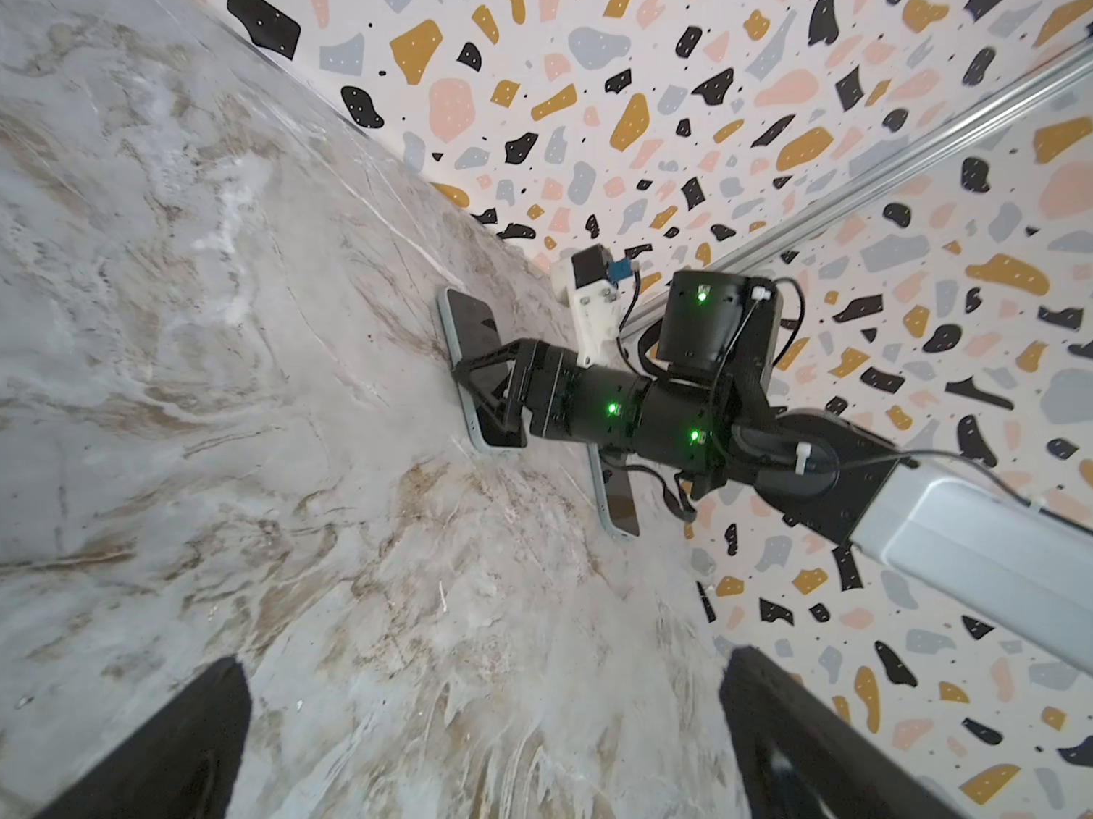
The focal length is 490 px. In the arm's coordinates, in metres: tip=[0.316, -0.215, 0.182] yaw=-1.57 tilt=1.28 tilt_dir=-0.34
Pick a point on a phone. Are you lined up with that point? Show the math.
Phone: at (470, 342)
Where the gripper would land if lowered vertically: (138, 758)
Gap right in the picture: about 0.150 m
Gap up in the picture: about 0.299 m
Picture right, in the arm's axes = (cos(yaw), sin(yaw)) = (cos(-1.57), sin(-1.57)) = (0.001, -1.000)
Picture up, in the arm's axes = (-sin(yaw), cos(yaw)) = (1.000, 0.001)
Move = gap right * picture right + gap up * picture up = 0.150 * (0.001, -1.000) + 0.299 * (1.000, 0.001) = (0.299, -0.150) m
Goal = tip + move = (0.316, -0.215) + (0.299, -0.150) = (0.615, -0.365) m
Distance to move = sqrt(0.299^2 + (-0.150)^2) = 0.335 m
Lined up (within 0.02 m)? 0.335 >= 0.02, so no
